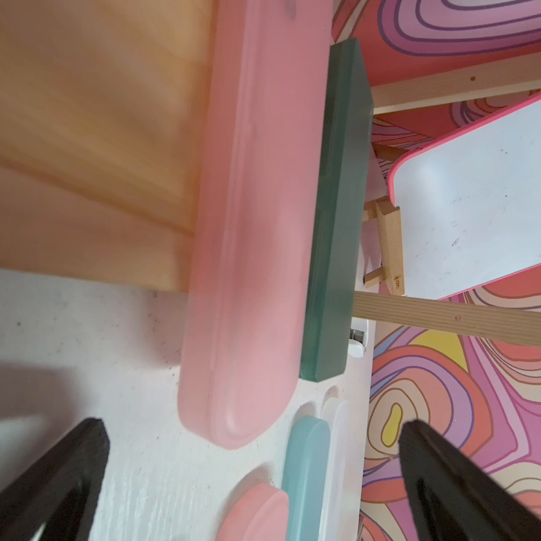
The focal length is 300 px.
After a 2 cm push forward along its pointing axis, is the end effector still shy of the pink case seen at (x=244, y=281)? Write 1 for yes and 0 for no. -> 1
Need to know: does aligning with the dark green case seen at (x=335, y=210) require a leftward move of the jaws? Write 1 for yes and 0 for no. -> 0
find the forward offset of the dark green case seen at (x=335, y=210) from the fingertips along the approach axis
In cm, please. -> 10.9
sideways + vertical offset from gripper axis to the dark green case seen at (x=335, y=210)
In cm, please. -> right 4.5 and up 3.5
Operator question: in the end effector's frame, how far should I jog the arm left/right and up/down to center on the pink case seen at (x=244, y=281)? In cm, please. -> left 0.5 and up 3.2
